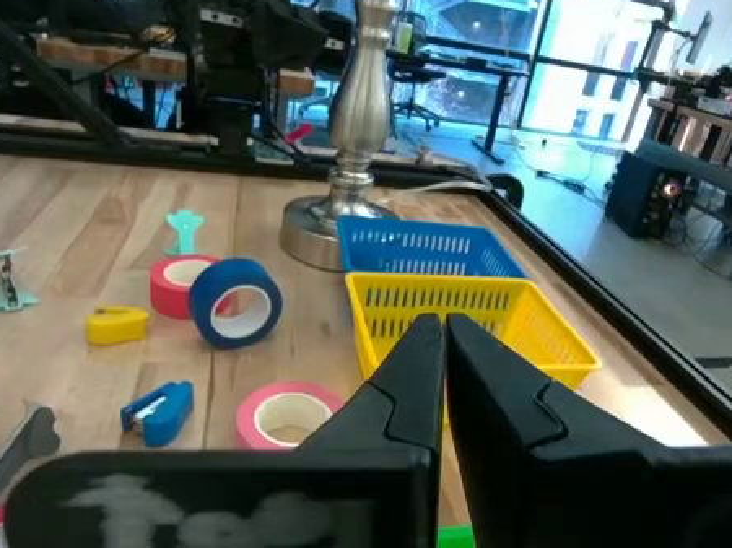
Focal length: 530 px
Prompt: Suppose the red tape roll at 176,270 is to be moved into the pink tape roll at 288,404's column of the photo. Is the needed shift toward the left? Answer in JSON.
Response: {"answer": "no"}

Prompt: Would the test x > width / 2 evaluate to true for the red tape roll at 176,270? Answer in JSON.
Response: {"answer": "no"}

